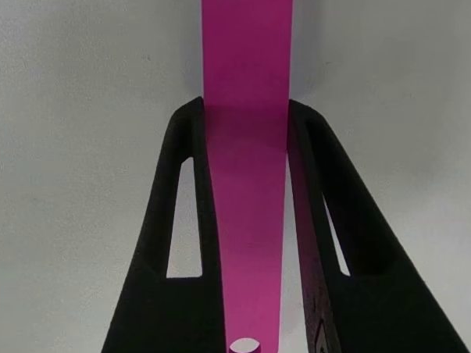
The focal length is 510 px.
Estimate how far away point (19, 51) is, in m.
0.12
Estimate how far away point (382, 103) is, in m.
0.13
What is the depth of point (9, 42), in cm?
12.4
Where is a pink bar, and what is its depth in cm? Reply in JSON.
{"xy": [247, 17], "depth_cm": 10.5}
